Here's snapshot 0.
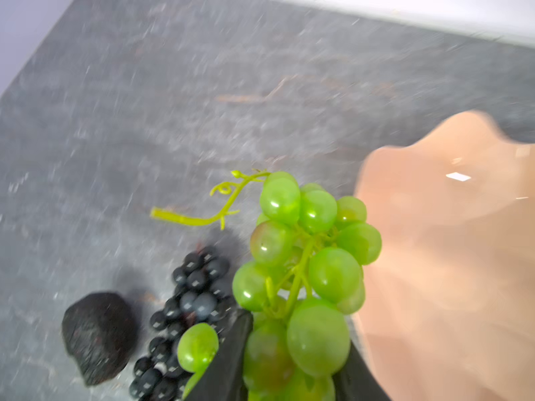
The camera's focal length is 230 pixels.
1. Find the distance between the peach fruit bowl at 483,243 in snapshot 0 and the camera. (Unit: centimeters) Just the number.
21.3
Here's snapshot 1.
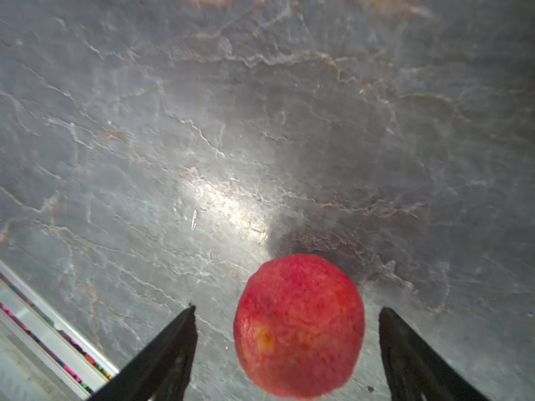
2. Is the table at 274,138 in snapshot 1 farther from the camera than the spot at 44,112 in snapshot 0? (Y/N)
N
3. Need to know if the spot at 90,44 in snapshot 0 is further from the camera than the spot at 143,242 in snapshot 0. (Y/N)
Y
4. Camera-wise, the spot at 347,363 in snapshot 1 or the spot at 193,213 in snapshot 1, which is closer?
spot at 347,363 in snapshot 1
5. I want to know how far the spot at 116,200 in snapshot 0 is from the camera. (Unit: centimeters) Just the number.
33.5
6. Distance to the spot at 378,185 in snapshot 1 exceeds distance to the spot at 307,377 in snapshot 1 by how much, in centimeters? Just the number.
2.8
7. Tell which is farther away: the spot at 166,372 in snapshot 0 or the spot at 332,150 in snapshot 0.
spot at 332,150 in snapshot 0
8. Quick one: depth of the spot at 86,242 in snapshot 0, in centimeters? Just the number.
32.8
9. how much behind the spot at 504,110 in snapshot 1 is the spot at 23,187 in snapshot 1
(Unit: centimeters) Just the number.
10.9
